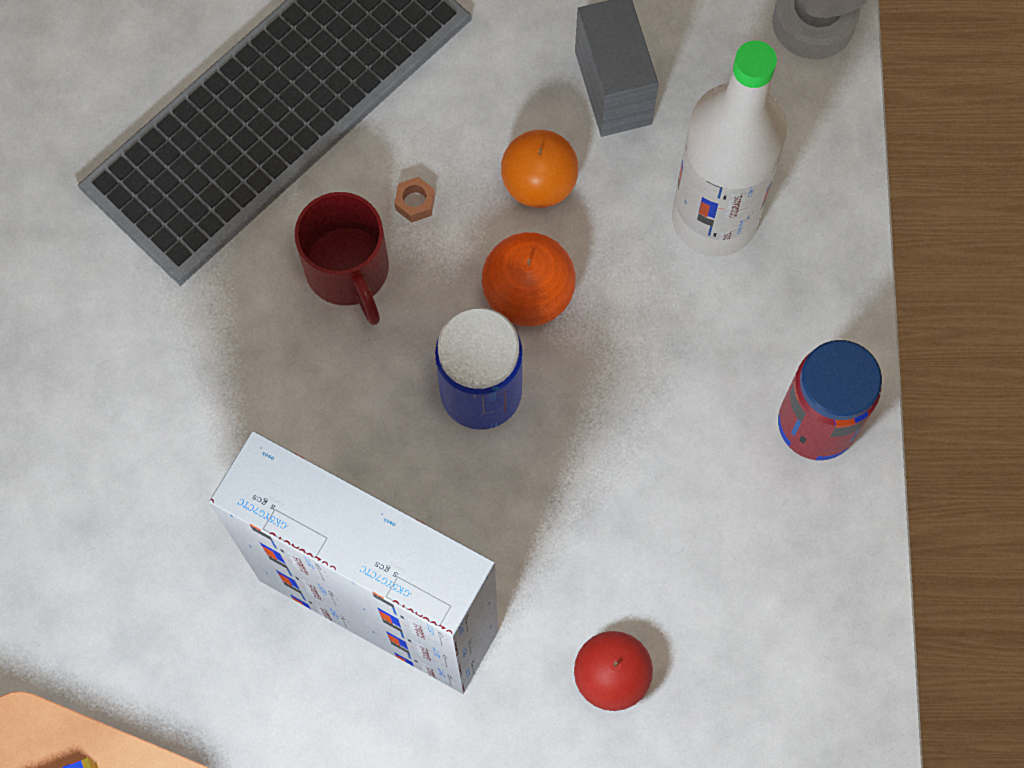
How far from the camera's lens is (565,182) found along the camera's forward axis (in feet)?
5.389

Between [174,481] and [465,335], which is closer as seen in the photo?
[465,335]

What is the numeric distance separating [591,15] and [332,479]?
534 mm

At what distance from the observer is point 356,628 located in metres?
1.535

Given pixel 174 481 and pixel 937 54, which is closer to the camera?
pixel 174 481

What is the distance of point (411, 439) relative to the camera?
1.625m

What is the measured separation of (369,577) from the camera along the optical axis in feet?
4.291

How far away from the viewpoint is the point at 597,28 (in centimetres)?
164.6

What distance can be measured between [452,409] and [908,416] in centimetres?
109.5

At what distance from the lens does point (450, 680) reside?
1.521 m

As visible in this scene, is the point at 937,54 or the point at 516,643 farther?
the point at 937,54

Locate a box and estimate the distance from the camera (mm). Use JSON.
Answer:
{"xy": [360, 561], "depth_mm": 1311}

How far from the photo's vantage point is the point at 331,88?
1.704 meters

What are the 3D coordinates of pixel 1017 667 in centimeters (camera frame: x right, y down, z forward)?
(63.9, 35.8, 243.1)

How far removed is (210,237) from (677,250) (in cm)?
40.5

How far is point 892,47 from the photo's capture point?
268.7 cm

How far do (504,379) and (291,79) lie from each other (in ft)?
1.233

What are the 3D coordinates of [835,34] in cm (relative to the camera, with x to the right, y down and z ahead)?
(28.5, -30.8, 169.7)
